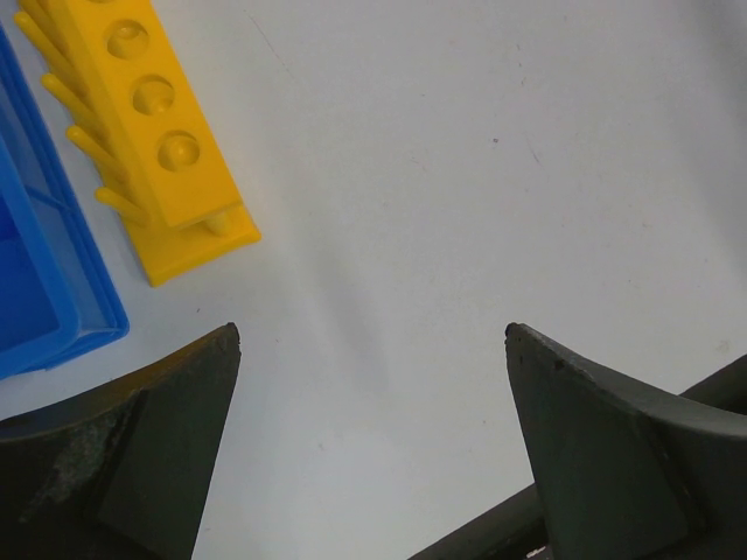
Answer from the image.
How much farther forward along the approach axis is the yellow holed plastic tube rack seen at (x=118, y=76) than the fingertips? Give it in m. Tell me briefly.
About 0.14 meters along the axis.
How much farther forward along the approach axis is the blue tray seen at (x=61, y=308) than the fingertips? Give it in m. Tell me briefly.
About 0.04 meters along the axis.
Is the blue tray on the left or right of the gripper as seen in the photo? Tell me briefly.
Pretty sure it's left.
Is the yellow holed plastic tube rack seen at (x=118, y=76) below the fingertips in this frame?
No.
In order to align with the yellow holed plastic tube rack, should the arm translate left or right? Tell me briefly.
Confirmed: left.
